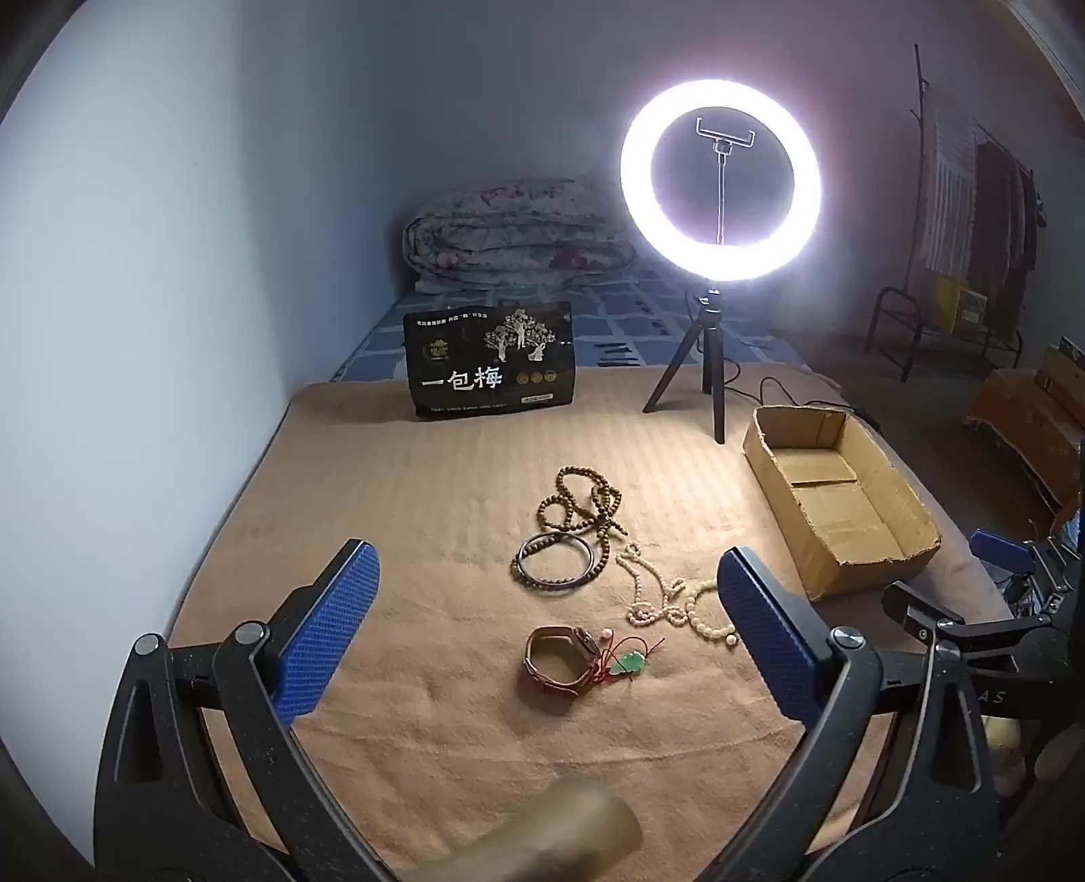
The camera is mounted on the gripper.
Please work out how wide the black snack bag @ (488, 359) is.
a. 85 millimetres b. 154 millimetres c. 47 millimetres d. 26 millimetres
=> b.
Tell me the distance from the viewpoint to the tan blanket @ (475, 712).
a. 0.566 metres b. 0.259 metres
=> b.
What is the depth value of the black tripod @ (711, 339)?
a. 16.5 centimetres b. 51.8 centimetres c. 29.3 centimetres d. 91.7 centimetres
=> b.
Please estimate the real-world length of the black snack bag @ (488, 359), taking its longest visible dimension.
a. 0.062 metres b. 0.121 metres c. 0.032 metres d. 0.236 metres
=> d.
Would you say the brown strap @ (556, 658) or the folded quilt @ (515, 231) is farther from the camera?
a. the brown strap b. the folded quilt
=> b.
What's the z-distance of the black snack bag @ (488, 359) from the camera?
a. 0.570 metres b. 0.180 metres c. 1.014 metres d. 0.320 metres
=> a.
